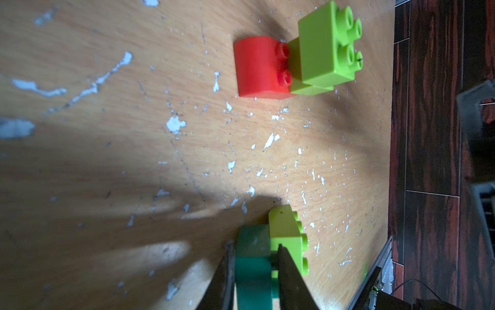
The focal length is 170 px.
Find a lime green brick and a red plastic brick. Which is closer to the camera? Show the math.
Lime green brick: pixel (329, 30), depth ≈ 8.7 cm
Red plastic brick: pixel (260, 53), depth ≈ 10.8 cm
Comparison: 8.7 < 10.8
Answer: lime green brick
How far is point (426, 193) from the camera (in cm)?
51.6
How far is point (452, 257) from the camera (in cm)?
47.7
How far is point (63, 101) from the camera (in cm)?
6.2
